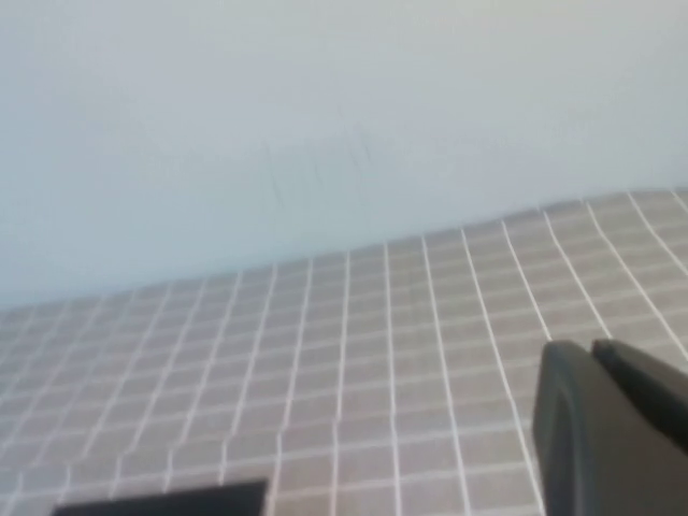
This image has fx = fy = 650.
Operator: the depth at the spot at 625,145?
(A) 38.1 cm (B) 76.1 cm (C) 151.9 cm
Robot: B
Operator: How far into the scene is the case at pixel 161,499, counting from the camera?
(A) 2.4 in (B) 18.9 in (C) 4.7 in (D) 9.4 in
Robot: B
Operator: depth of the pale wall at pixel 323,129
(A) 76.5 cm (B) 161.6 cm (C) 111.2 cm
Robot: A
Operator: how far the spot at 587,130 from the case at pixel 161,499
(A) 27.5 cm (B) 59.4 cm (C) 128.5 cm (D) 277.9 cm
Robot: B
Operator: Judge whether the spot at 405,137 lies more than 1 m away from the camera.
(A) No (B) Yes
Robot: A
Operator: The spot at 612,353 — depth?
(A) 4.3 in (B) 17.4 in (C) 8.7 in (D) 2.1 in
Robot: A
